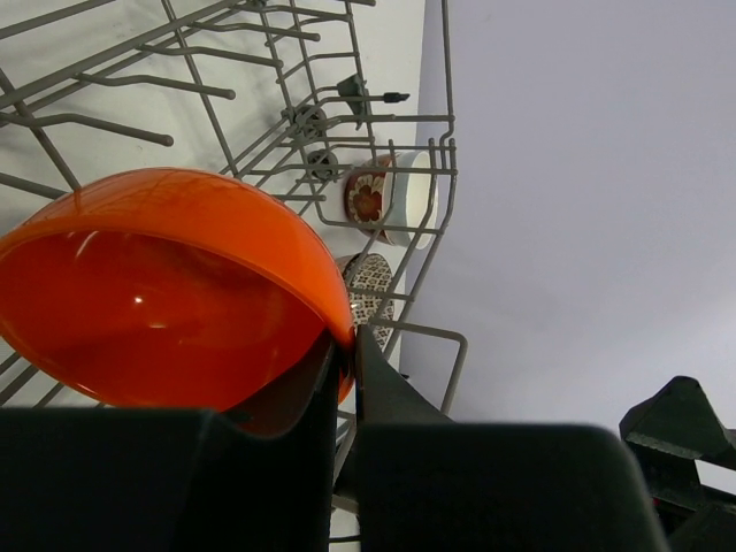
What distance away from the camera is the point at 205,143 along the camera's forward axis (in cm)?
33.9

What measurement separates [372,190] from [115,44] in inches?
11.91

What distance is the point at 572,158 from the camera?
0.721 meters

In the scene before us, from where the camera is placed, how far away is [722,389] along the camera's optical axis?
674 mm

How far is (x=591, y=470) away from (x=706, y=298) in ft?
2.654

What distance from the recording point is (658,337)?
0.700 metres

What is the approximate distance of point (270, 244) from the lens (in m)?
0.122

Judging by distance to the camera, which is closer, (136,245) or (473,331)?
(136,245)

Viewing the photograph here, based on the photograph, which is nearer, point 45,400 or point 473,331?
point 45,400

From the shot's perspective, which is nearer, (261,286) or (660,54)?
(261,286)

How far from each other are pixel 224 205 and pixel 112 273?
7.5 cm

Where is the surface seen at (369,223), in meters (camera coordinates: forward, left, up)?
(0.537, -0.004, 0.066)

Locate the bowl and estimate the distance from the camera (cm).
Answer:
[174, 289], 18.5 cm

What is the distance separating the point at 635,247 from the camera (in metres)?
0.700

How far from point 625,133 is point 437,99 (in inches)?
12.13

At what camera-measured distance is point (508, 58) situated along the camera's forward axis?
74.3 cm

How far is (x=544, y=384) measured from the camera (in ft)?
2.546

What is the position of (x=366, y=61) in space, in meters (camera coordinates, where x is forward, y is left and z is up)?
(0.571, 0.000, 0.277)
